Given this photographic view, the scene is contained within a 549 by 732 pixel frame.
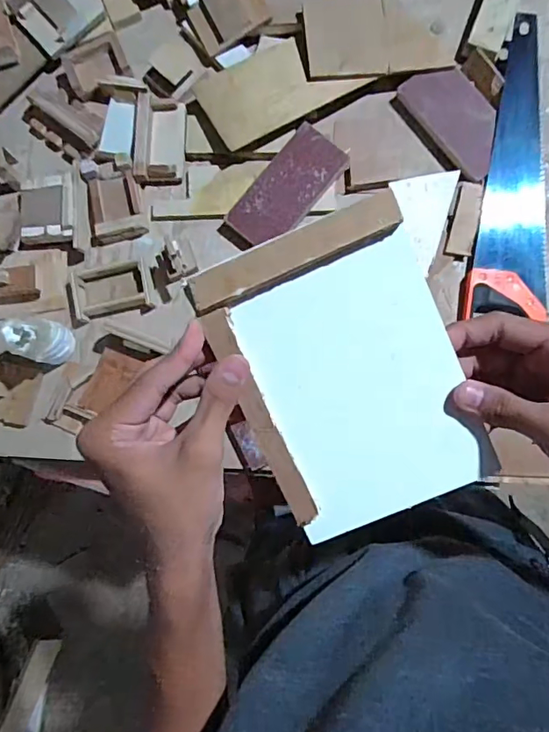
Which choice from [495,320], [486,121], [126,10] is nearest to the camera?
[495,320]

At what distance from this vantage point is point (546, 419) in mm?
275

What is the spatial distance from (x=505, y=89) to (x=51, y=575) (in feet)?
5.315

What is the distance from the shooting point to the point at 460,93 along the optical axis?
0.769 meters

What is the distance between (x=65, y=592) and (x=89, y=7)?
1.464 meters

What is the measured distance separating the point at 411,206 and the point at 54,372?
0.603m

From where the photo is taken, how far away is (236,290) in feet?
0.964

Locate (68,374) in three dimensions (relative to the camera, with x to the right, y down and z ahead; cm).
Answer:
(-32.3, 1.3, 78.5)

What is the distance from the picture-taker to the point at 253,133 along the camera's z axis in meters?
0.754

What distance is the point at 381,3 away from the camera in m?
0.775

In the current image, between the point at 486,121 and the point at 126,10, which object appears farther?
the point at 126,10

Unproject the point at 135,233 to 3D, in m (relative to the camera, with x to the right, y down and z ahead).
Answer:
(-0.219, -0.208, 0.789)

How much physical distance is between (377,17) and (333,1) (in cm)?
7.4

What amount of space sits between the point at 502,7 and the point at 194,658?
0.948 meters

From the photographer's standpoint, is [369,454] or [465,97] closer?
[369,454]

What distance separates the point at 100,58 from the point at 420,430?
82.0 cm

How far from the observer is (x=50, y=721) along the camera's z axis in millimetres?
1444

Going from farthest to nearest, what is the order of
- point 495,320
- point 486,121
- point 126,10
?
point 126,10
point 486,121
point 495,320

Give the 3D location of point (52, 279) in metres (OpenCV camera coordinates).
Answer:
(-0.350, -0.136, 0.788)

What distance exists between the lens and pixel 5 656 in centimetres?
146.0

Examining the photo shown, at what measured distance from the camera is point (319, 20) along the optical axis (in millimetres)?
772

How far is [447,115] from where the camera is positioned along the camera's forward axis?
2.476 feet

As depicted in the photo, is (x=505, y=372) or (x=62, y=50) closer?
(x=505, y=372)
